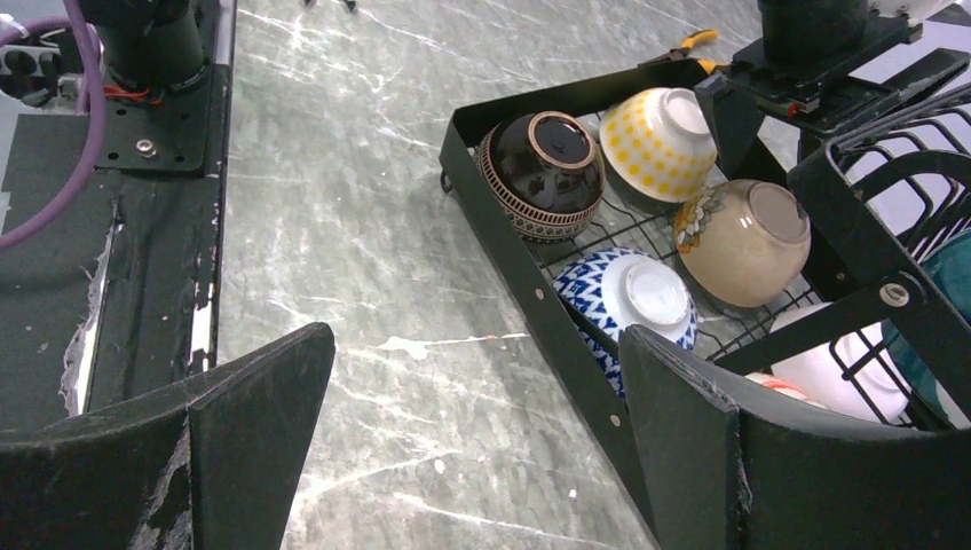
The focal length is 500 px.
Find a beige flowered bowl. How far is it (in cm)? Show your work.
Location: (740, 222)
Edge pixels: (712, 187), (779, 294)
Apparent size = sqrt((779 - 712)**2 + (294 - 187)**2) = 126 px
True size ~ 10.4 cm
Distance = focal length * true size / apparent size = 500 * 10.4 / 126 = 41.3 cm
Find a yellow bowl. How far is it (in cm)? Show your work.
Location: (658, 149)
Edge pixels: (636, 95), (681, 201)
Apparent size = sqrt((681 - 636)**2 + (201 - 95)**2) = 115 px
True size ~ 10.4 cm
Distance = focal length * true size / apparent size = 500 * 10.4 / 115 = 45.2 cm
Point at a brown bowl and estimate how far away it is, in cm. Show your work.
Location: (537, 154)
Edge pixels: (516, 119), (582, 231)
Apparent size = sqrt((582 - 516)**2 + (231 - 119)**2) = 130 px
True size ~ 10.0 cm
Distance = focal length * true size / apparent size = 500 * 10.0 / 130 = 38.5 cm
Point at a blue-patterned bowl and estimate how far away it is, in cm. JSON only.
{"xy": [618, 285], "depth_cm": 33.8}
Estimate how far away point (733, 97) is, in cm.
37.9
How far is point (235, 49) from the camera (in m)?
0.43
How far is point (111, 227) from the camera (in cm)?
32.5
